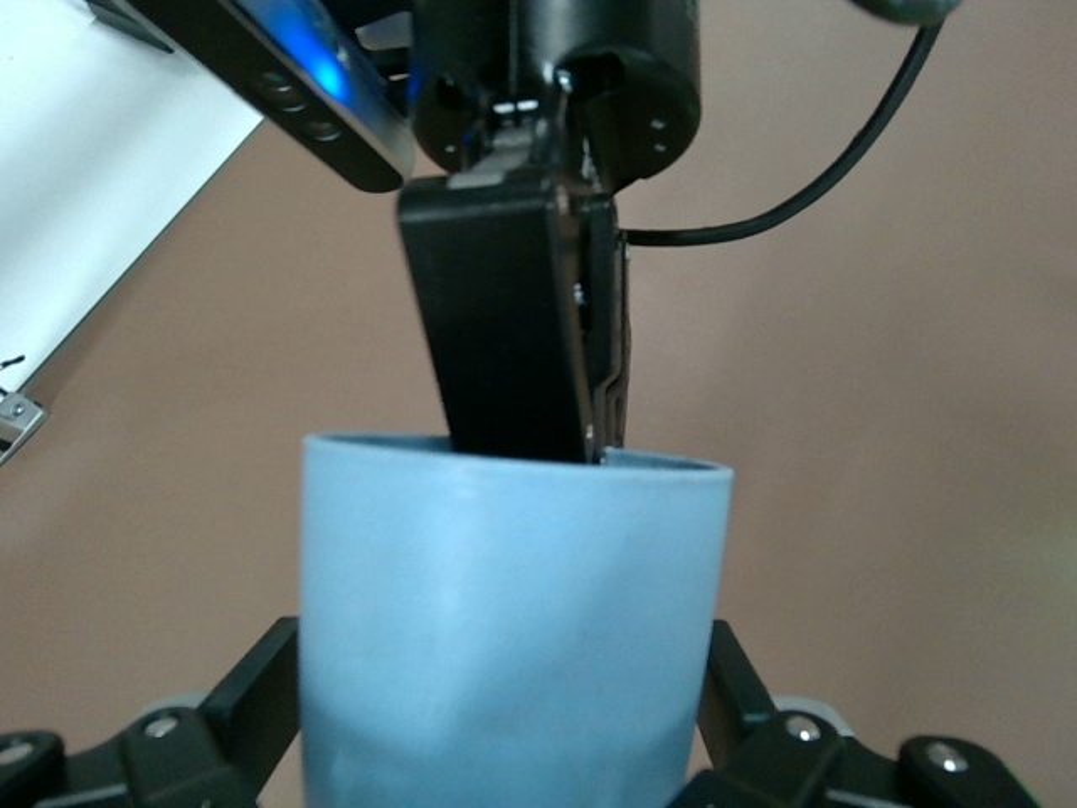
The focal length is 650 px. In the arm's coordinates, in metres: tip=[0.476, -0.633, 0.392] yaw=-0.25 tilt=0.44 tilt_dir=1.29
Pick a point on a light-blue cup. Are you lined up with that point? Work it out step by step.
Light-blue cup: pixel (507, 613)
Spot straight below the gripper: (502, 657)
Gap right in the image ≈ 0.004 m
Gap up in the image ≈ 0.007 m
Image right, in the arm's axes = (cos(yaw), sin(yaw)) = (cos(-0.25), sin(-0.25)) = (0.969, -0.247)
Image up, in the arm's axes = (-sin(yaw), cos(yaw)) = (0.247, 0.969)
Move = gap right * image right + gap up * image up = 0.004 * (0.969, -0.247) + 0.007 * (0.247, 0.969) = (0.006, 0.006) m
Goal = tip + move = (0.476, -0.633) + (0.006, 0.006) = (0.482, -0.627) m
Length of the move = sqrt(0.006^2 + 0.006^2) = 0.008 m
Lined up (within 0.02 m)? 0.008 < 0.02, so yes
